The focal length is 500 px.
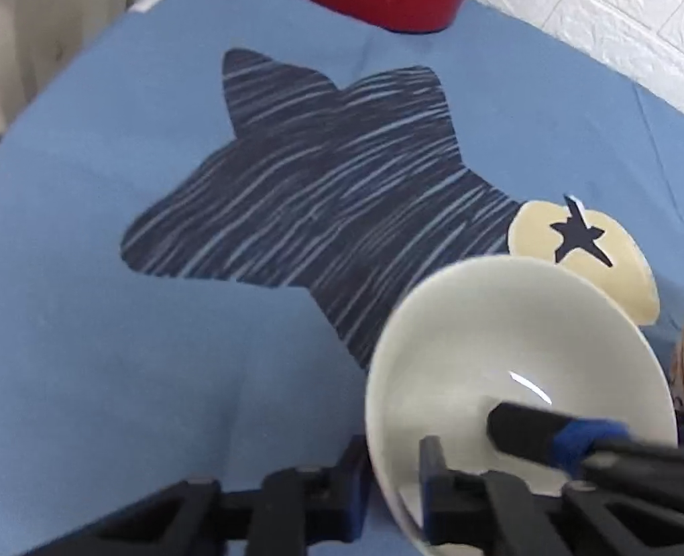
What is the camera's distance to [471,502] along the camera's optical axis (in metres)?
0.093

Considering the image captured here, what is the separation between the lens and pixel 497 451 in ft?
0.535

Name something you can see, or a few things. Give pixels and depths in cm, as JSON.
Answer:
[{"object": "blue tablecloth", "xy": [67, 349], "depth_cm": 16.8}]

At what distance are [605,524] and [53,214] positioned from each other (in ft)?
0.739

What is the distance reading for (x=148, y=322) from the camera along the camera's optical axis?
7.13 inches

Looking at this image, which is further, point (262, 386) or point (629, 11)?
point (629, 11)

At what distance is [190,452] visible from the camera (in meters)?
0.160

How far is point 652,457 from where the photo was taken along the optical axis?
0.101 meters

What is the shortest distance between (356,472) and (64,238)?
0.522 feet

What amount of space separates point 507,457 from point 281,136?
0.183 meters

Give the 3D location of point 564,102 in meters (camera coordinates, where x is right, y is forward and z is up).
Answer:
(0.167, 0.345, 0.140)

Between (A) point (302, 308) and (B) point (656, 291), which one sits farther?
(B) point (656, 291)

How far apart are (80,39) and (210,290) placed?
395 mm

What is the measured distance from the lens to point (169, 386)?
0.560 ft

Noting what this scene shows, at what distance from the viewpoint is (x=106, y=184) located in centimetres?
20.8

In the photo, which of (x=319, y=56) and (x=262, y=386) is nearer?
(x=262, y=386)

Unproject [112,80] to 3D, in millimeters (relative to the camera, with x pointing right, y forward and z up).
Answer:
(-131, 245, 112)

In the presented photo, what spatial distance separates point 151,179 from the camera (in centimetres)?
21.6
